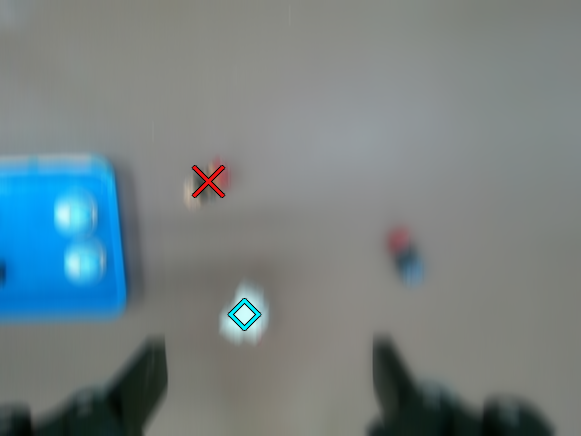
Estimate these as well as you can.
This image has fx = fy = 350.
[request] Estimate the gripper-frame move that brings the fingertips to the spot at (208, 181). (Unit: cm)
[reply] left 12.2, up 7.4, forward 42.1
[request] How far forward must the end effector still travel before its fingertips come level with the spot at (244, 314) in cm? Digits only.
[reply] 41.6
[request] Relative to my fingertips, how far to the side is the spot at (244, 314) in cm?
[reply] left 6.6
